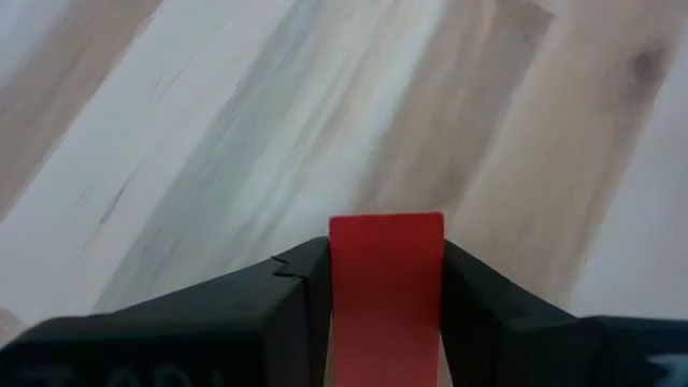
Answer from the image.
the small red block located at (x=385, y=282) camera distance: 0.10 m
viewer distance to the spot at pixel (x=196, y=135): 0.13 m
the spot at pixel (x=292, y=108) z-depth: 0.13 m
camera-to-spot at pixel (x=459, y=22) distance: 0.14 m
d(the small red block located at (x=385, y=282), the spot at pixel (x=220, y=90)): 0.10 m
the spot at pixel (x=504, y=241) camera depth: 0.12 m
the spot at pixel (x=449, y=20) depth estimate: 0.14 m
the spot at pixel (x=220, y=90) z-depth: 0.13 m
